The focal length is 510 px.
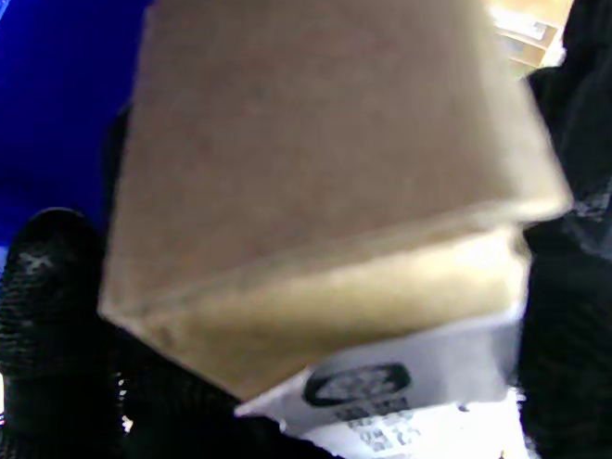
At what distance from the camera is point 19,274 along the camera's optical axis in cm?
8.4

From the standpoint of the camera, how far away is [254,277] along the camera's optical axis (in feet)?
0.191

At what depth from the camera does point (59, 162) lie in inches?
9.95

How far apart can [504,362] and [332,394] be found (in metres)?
0.025

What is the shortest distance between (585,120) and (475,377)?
62 mm

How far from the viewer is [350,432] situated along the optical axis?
8.2cm

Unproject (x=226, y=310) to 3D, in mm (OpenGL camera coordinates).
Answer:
(-9, -10, -60)

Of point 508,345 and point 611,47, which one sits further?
point 611,47

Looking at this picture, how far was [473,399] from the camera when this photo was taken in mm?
78

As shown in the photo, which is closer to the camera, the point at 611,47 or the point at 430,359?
the point at 430,359

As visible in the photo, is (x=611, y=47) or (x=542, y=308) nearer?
(x=542, y=308)

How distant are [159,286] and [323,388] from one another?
1.11 inches

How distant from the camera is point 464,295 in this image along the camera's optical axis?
6.0 cm

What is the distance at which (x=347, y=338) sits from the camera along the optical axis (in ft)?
0.213

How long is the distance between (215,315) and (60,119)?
0.235 metres

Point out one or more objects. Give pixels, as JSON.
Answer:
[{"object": "package", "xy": [321, 152]}]

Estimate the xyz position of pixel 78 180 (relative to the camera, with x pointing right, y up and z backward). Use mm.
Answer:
(-111, 24, -250)

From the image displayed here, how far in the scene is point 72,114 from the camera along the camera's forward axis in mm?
258
